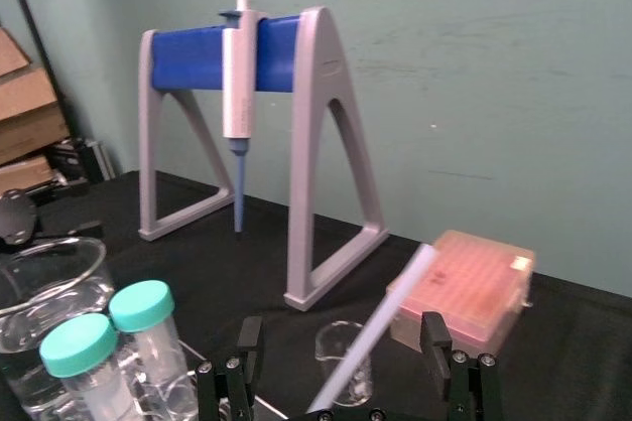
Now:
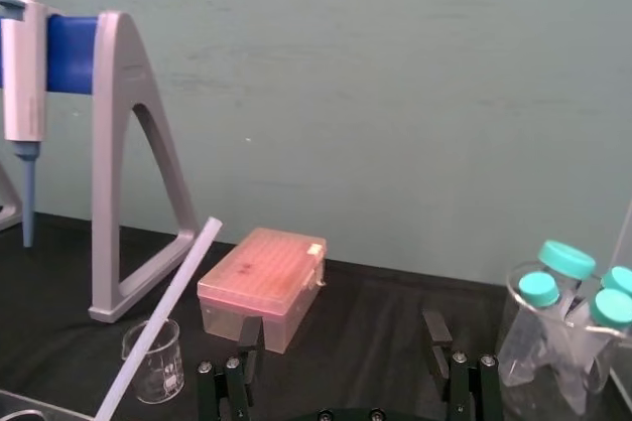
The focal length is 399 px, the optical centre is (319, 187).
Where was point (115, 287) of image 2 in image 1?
[307, 277]
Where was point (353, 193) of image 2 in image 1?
[559, 190]
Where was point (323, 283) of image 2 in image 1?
[528, 303]
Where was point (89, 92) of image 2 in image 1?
[290, 90]
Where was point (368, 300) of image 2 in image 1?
[590, 334]
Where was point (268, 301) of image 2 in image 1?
[466, 322]
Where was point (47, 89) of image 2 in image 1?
[256, 89]
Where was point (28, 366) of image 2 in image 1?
[238, 339]
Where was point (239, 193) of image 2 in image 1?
[421, 183]
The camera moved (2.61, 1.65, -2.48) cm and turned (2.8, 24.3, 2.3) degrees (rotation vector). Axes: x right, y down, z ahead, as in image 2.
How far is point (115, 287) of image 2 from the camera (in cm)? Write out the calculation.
Match in image 1: (307, 277)
Lens distortion: small
With the camera's turn undone = (307, 277) rotated by (-2.8, -24.3, -2.3) degrees = (128, 313)
Parallax in y = 313 - 287 = 26 px
Pixels from centre = 313 - 187 = 126 px
Depth = (focal length × move down - pixels from centre × move ahead) / parallax = (399 × 1.65 - 126 × (-2.48)) / 26 = (658.35 - (-312.48)) / 26 = 970.83 / 26 = 37.3 cm
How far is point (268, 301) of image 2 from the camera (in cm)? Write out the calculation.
Match in image 1: (466, 322)
Lens distortion: small
With the camera's turn undone = (466, 322) rotated by (-2.8, -24.3, -2.3) degrees = (297, 333)
Parallax in y = 333 - 301 = 32 px
Pixels from centre = 333 - 187 = 146 px
Depth = (focal length × move down - pixels from centre × move ahead) / parallax = (399 × 1.65 - 146 × (-2.48)) / 32 = (658.35 - (-362.08)) / 32 = 1020.43 / 32 = 31.9 cm
